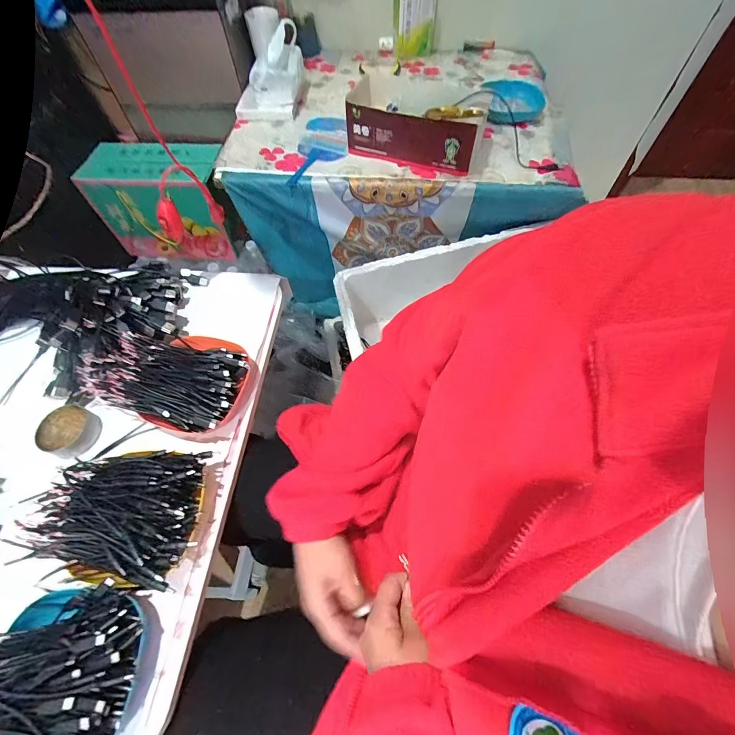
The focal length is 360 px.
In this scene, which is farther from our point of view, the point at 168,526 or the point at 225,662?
the point at 225,662

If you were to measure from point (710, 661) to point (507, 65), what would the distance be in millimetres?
1178

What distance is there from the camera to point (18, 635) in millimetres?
339

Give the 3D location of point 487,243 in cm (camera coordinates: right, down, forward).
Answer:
(25.8, -26.7, 77.1)

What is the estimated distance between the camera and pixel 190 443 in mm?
461

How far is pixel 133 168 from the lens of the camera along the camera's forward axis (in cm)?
84.6

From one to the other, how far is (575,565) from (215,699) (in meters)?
0.431

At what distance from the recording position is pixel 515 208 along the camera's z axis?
73.9 centimetres

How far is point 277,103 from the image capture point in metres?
0.768

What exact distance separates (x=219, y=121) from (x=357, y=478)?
37.31 inches

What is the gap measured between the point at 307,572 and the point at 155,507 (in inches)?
6.56

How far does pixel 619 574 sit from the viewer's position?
0.173 metres

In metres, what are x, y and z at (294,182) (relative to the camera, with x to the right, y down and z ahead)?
(-0.142, -0.359, 0.698)

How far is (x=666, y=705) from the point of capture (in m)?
0.141

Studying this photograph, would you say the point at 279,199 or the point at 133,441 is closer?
the point at 133,441

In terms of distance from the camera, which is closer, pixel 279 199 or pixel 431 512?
pixel 431 512

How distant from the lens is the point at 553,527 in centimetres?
17.4

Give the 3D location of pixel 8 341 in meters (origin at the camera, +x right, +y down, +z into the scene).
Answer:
(-0.545, -0.040, 0.544)

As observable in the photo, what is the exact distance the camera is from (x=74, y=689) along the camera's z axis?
12.02 inches

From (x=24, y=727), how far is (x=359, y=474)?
341 millimetres

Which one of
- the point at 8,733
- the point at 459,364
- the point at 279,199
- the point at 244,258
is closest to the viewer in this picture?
the point at 459,364

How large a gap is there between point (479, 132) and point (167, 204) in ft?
1.759

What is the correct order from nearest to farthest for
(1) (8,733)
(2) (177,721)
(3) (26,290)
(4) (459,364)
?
(4) (459,364) → (1) (8,733) → (2) (177,721) → (3) (26,290)
